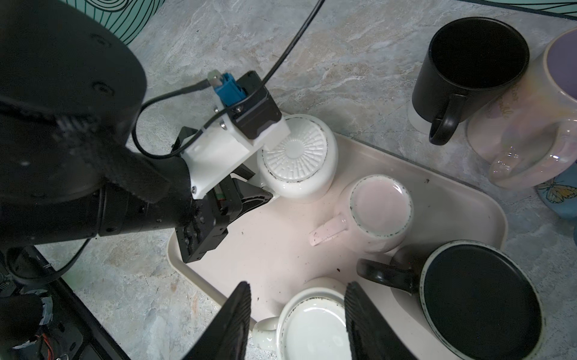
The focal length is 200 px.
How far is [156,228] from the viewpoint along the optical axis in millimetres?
154

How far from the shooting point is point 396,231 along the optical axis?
166 millimetres

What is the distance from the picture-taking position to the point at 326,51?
0.370m

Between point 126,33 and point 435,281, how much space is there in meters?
0.762

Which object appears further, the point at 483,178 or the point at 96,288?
the point at 96,288

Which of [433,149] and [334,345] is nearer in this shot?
[334,345]

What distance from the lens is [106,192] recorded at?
0.391 feet

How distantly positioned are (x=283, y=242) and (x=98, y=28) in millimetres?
250

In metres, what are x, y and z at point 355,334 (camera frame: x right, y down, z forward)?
(0.023, 0.058, 0.079)

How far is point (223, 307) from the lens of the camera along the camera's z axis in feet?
0.230

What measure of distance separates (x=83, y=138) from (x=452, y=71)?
1.159 ft

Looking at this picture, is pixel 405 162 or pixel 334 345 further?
pixel 405 162

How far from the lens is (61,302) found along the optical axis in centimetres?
30.6

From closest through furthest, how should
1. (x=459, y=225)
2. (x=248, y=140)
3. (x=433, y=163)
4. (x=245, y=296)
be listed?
(x=245, y=296) < (x=248, y=140) < (x=459, y=225) < (x=433, y=163)

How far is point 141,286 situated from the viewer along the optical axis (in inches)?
11.80

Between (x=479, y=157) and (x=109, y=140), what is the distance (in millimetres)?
371

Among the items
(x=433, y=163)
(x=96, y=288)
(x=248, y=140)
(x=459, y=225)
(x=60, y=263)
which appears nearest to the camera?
(x=248, y=140)

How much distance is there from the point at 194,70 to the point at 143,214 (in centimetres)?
37.5

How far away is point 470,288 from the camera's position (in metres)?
0.151

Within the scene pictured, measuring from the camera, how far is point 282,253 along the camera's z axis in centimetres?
27.5

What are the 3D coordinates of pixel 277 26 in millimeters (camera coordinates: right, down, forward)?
(-39, -287, 412)

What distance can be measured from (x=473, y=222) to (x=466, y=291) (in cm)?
13.4

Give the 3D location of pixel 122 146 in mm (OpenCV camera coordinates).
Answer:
(-75, -12, 87)
